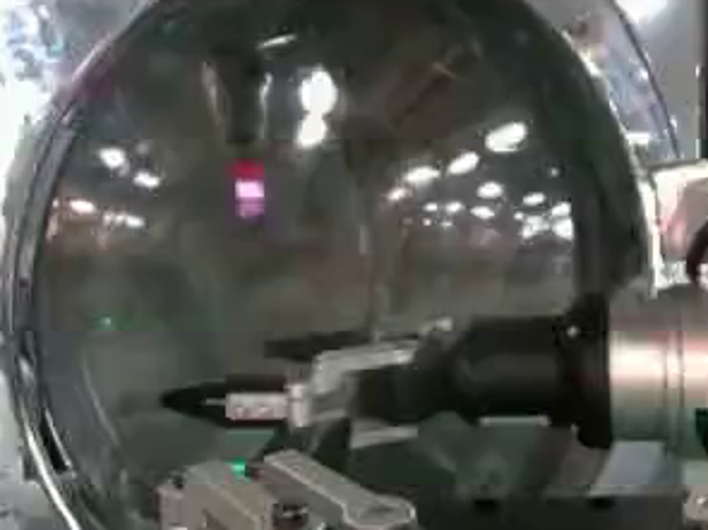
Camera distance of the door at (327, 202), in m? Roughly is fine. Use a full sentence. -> The z-distance from the camera to the door at (327, 202) is 0.52 m.
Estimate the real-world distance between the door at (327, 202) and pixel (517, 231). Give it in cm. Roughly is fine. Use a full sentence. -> From the door at (327, 202) to pixel (517, 231) it is 14 cm.
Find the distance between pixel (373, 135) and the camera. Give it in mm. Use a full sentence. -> The distance from the camera to pixel (373, 135) is 528 mm.
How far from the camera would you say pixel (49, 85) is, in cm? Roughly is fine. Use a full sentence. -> The camera is separated from pixel (49, 85) by 41 cm.
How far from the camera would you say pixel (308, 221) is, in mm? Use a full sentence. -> Along the camera's viewing axis, pixel (308, 221) is 514 mm out.
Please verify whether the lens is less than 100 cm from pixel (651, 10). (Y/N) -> Y
